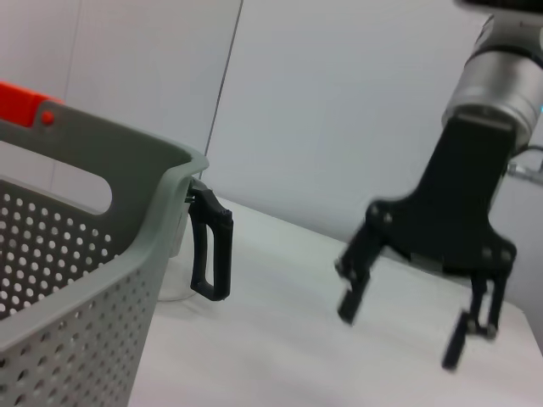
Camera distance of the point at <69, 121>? 33.3 cm.
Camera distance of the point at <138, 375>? 40.3 cm.
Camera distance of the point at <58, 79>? 53.0 cm.
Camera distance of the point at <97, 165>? 33.2 cm.
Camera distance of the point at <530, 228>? 80.6 cm.
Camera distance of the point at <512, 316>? 76.2 cm.
